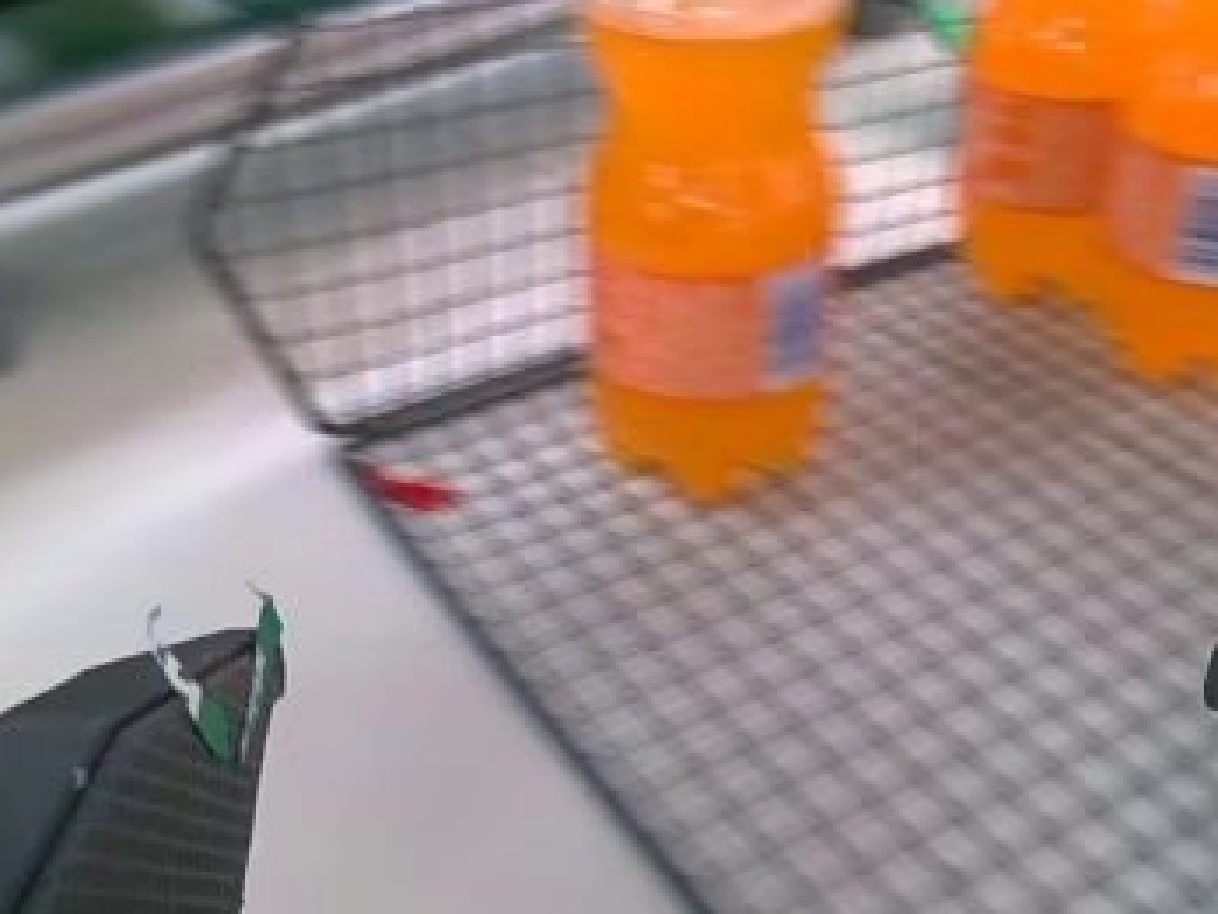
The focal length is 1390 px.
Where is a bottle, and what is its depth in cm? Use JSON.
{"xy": [719, 1], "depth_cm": 28.0}
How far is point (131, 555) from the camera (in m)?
0.340
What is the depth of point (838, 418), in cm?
37.8
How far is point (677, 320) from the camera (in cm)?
31.4
